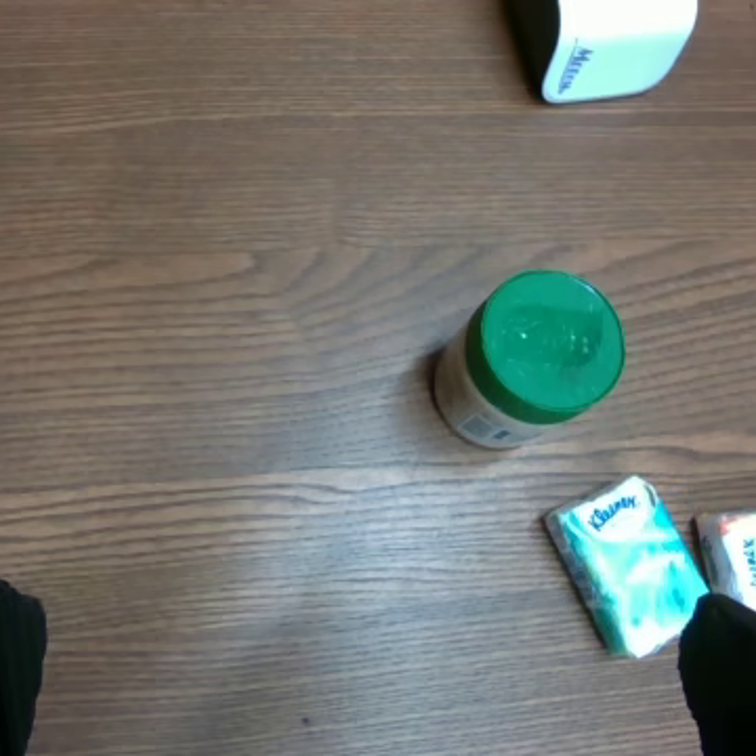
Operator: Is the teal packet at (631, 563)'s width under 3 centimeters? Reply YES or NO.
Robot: NO.
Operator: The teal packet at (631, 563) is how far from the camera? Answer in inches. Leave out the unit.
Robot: 12.8
